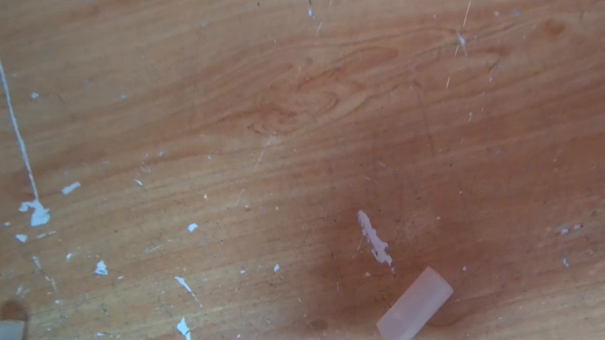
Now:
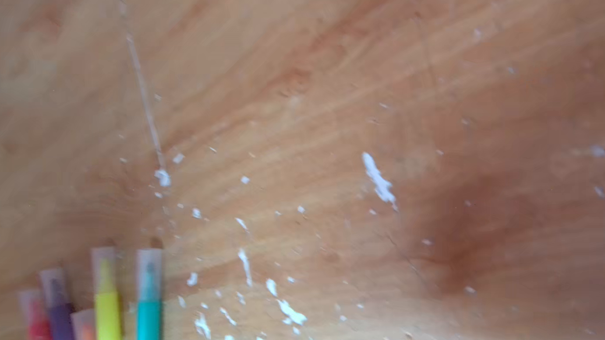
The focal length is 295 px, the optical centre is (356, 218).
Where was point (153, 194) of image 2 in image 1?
[12, 237]
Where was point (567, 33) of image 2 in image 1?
[540, 132]
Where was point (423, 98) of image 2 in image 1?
[422, 164]
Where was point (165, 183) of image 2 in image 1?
[40, 221]
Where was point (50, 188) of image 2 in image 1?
out of view
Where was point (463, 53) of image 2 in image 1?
[458, 129]
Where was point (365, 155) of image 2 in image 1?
[360, 213]
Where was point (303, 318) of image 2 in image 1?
out of view
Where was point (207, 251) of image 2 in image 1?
[119, 322]
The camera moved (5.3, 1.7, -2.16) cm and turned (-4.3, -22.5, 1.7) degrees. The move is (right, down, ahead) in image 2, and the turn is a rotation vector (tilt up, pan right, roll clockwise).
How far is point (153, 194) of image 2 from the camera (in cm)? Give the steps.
In image 1: (12, 237)
Lens distortion: small
Corrected for the turn = (12, 237) rotated by (4.3, 22.5, -1.7) degrees = (207, 218)
Parallax in x = 207 - 153 = 54 px
Pixels from centre = 207 - 356 = -149 px
Depth = (focal length * move right - pixels from centre * move ahead) / parallax = (295 * 5.3 - (-149) * (-2.16)) / 54 = (1563.5 - 321.84) / 54 = 1241.66 / 54 = 23.0 cm
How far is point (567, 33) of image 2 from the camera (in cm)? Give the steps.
In image 1: (540, 132)
Lens distortion: small, but non-square pixels can throw off triangulation
Depth ~ 11.9 cm
